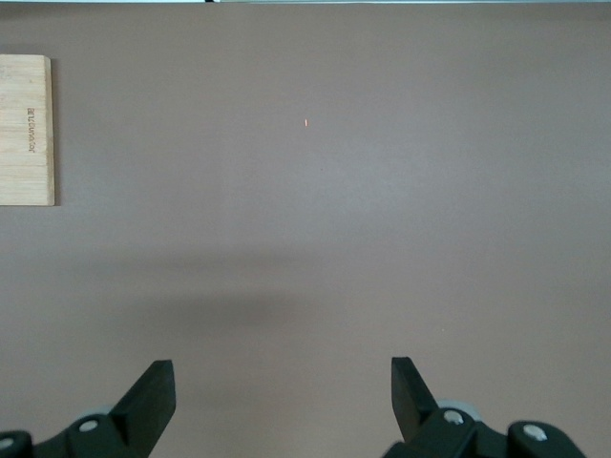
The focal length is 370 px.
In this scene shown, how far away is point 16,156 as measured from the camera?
0.59m

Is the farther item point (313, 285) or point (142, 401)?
point (313, 285)

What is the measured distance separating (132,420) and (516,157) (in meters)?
0.66

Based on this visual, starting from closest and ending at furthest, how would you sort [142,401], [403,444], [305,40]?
[403,444], [142,401], [305,40]

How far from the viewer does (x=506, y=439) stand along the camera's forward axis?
0.10 m

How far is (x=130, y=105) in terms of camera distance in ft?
1.97

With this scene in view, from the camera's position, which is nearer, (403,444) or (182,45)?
(403,444)

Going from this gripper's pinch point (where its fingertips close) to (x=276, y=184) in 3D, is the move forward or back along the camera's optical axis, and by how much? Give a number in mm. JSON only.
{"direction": "forward", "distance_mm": 445}

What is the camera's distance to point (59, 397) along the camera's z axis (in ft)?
2.08

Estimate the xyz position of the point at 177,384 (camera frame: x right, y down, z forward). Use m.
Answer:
(-0.225, 0.264, 0.631)

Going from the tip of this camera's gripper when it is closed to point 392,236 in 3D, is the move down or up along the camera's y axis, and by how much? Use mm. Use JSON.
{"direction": "up", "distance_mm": 50}

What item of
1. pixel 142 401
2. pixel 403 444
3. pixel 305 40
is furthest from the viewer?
pixel 305 40

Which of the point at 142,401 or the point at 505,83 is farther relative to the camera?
the point at 505,83

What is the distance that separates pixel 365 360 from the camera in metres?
0.63

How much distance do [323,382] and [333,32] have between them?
1.906 ft

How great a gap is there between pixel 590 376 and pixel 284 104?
27.37 inches

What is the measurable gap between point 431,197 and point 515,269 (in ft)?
0.61

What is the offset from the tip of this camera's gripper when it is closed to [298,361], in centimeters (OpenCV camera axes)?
(-0.6, 16.4, 46.6)

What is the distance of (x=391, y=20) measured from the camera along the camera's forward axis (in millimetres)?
590

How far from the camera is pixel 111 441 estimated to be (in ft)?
0.32

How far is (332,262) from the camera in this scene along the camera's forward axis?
61.8cm

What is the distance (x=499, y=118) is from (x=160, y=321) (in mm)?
658

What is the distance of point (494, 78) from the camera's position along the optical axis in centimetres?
59.6

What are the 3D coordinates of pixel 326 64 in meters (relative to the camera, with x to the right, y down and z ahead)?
(0.029, -0.269, 0.595)

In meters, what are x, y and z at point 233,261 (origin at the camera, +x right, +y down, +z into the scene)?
(-0.124, 0.053, 0.618)

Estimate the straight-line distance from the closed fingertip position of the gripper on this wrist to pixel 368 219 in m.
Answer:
0.47

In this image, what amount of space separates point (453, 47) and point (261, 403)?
2.218 feet
